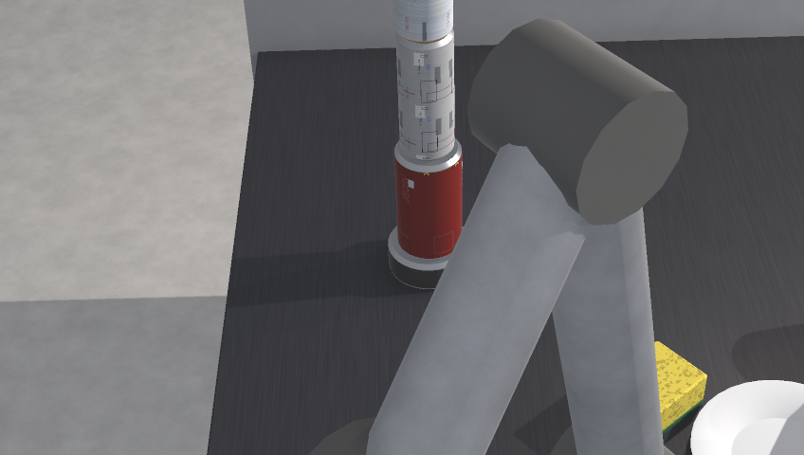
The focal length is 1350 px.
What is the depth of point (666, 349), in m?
1.262
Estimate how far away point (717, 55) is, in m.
1.690
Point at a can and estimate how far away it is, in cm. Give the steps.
Position in the image: (429, 203)
Opposite edges: (396, 198), (461, 198)
Apparent size = 461 - 396 = 65 px
Physical size ≈ 6.4 cm
Distance = focal length × physical size / apparent size = 1350 × 6.4 / 65 = 132.9 cm
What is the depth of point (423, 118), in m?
1.258
